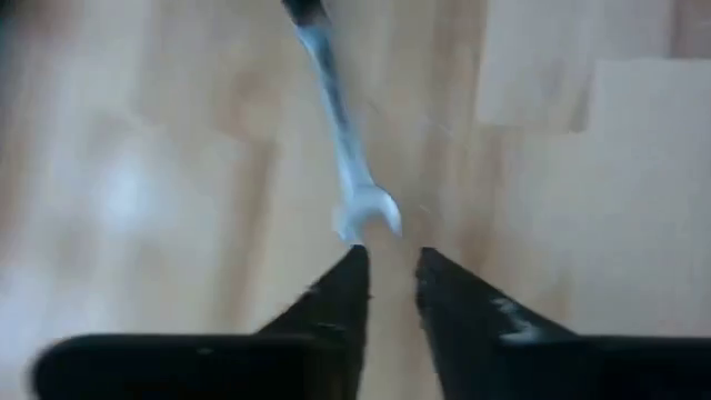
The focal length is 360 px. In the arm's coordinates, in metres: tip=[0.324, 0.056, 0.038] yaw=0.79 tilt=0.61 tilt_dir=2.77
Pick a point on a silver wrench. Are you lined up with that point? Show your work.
Silver wrench: at (369, 201)
Spot straight below the gripper: (413, 265)
Offset right in the image ≈ -0.019 m
Offset up in the image ≈ 0.029 m
Image right, in the arm's axes = (cos(yaw), sin(yaw)) = (cos(0.79), sin(0.79)) = (0.704, 0.710)
Image up, in the arm's axes = (-sin(yaw), cos(yaw)) = (-0.710, 0.704)
Move = offset right * image right + offset up * image up = -0.019 * (0.704, 0.710) + 0.029 * (-0.710, 0.704) = (-0.034, 0.007) m
Target = tip + move = (0.324, 0.056) + (-0.034, 0.007) = (0.290, 0.063) m
Length of the move = sqrt((-0.034)^2 + 0.007^2) = 0.035 m
Lined up (within 0.02 m)? 0.035 >= 0.02, so no
